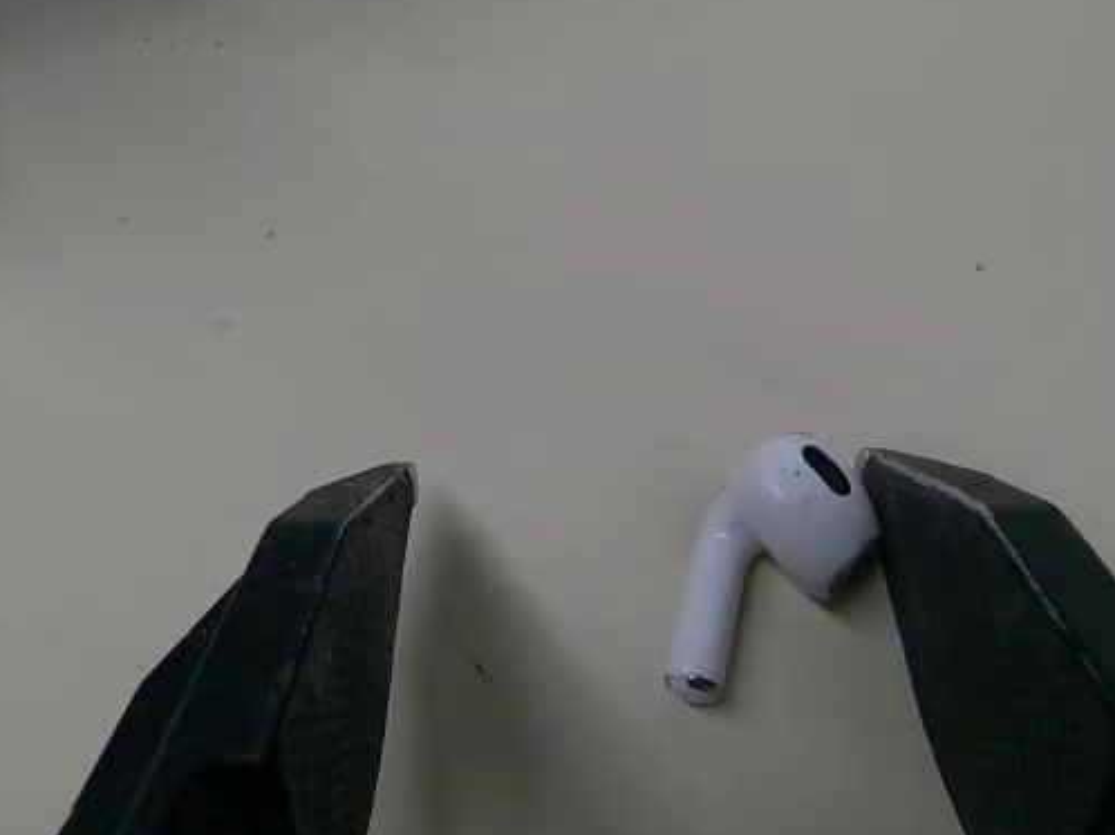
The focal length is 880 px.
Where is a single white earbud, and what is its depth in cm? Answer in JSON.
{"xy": [771, 542], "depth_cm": 10.4}
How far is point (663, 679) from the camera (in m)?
0.104
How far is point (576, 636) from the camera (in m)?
0.107
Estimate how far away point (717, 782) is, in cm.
9.8
